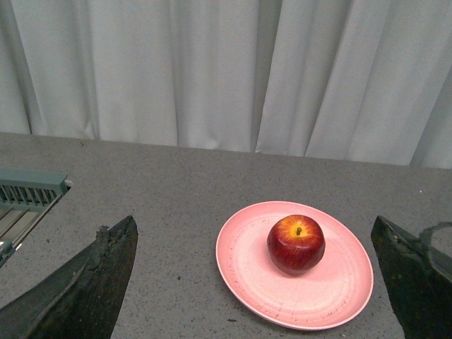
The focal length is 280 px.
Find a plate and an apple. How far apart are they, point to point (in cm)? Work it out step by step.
Plate: at (247, 276), depth ≈ 40.5 cm
Apple: at (296, 244), depth ≈ 37.4 cm
Offset across the image ≈ 8.3 cm
Depth offset = 40.5 - 37.4 = 3.1 cm
Straight-line distance = √(offset across the image² + depth offset²) = √(8.3² + 3.1²) = 8.9 cm
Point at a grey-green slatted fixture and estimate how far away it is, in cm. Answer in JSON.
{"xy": [28, 191], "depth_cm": 59.7}
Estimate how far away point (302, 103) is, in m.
0.647
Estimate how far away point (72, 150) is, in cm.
69.6
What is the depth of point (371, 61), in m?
0.572
